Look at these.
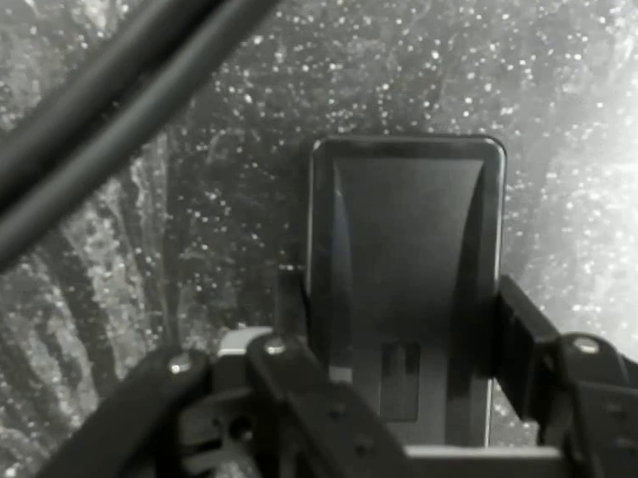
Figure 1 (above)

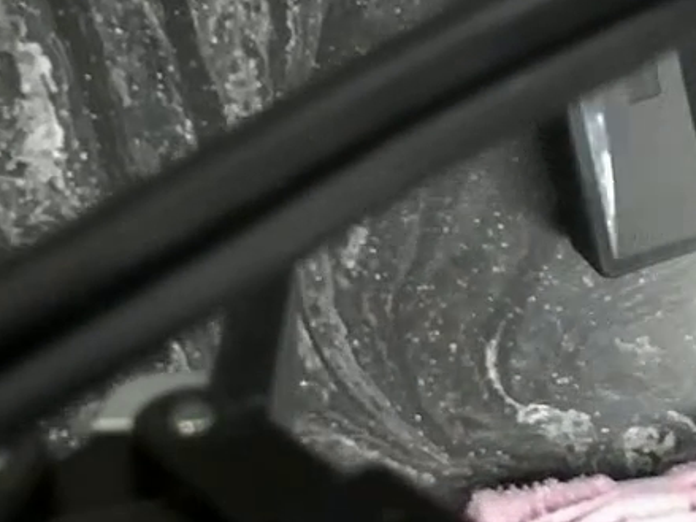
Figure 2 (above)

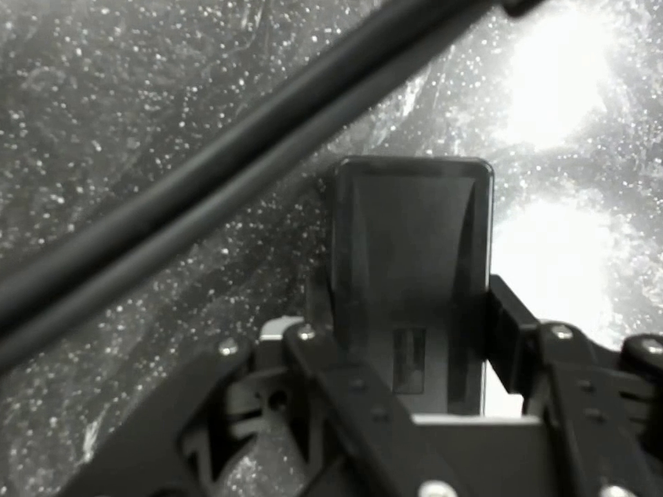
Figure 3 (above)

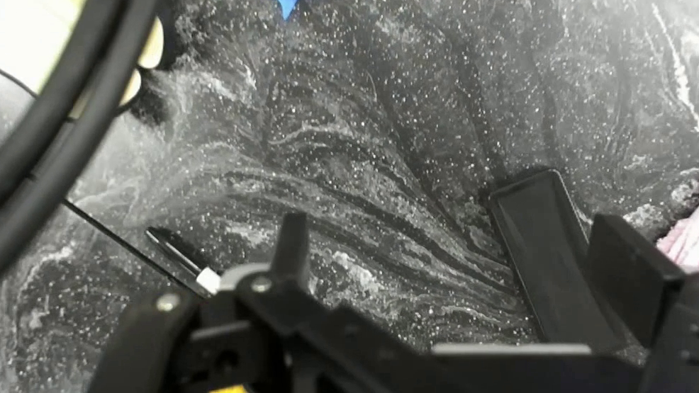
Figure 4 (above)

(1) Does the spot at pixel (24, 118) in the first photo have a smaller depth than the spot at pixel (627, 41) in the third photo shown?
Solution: Yes.
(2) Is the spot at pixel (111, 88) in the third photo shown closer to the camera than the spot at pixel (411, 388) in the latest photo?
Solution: No.
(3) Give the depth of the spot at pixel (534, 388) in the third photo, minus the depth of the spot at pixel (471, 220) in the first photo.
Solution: -0.037 m.
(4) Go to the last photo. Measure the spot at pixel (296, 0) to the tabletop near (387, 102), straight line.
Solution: 0.095 m.
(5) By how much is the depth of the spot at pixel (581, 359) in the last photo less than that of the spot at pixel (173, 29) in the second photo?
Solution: 0.224 m.
